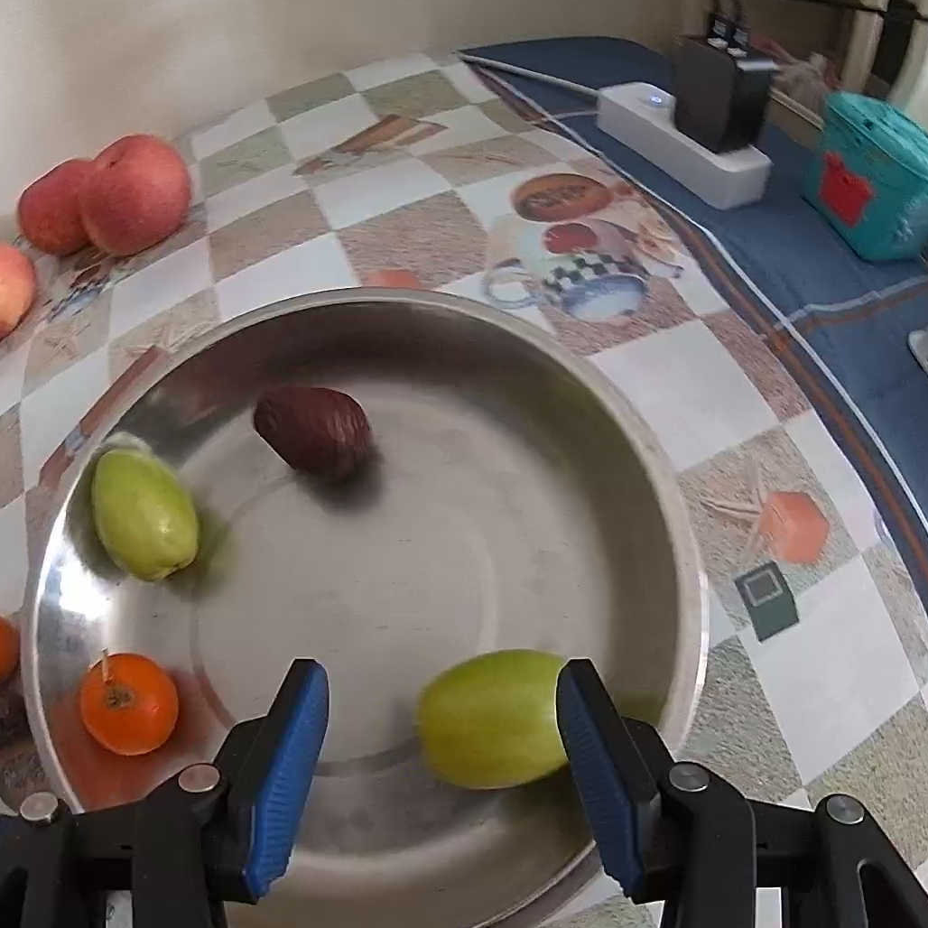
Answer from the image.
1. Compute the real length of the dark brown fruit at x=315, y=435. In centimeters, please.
~4.8 cm.
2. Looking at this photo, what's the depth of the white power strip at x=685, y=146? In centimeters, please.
~23.3 cm.
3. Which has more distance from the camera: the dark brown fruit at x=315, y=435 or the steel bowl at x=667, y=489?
The dark brown fruit.
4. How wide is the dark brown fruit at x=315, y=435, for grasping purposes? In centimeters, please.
~3.3 cm.
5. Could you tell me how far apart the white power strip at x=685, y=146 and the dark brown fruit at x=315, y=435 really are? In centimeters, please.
~26.1 cm.
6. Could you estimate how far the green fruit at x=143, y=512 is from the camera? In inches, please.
~6.8 in.
